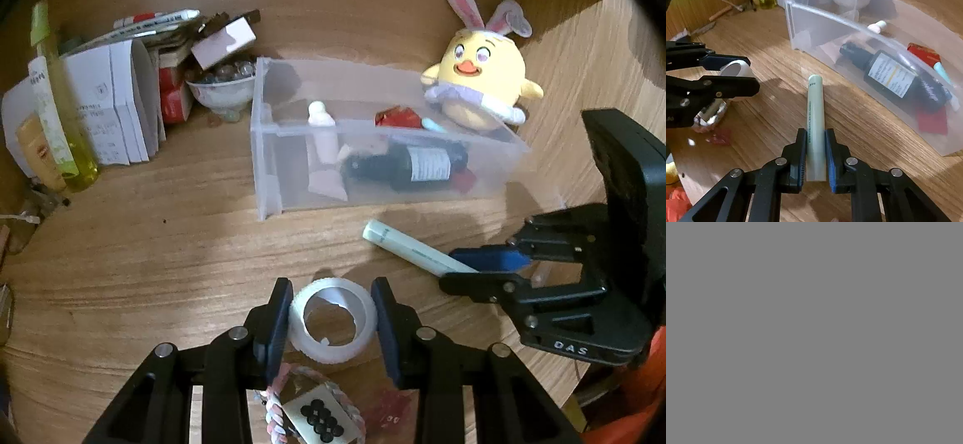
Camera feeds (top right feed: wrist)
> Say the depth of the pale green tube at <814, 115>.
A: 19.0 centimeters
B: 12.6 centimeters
B: 12.6 centimeters
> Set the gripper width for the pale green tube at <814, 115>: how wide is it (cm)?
1.5 centimeters
